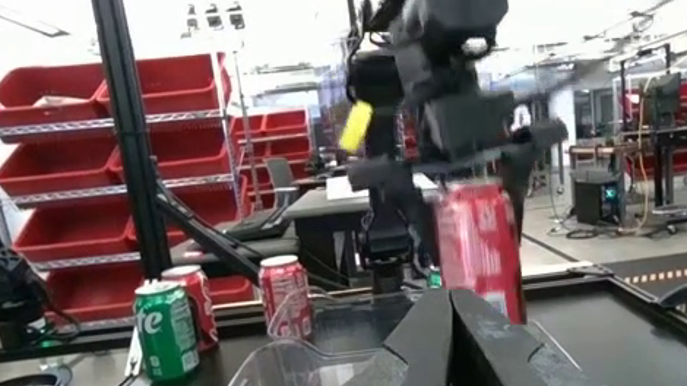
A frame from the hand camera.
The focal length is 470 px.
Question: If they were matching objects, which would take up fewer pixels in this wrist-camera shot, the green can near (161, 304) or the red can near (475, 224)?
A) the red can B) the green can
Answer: B

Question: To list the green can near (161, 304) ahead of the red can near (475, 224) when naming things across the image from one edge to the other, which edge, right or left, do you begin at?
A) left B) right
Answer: A

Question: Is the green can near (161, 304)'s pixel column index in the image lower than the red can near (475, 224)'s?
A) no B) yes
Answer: B

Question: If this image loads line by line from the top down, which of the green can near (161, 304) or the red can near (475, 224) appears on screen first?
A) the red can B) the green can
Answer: A

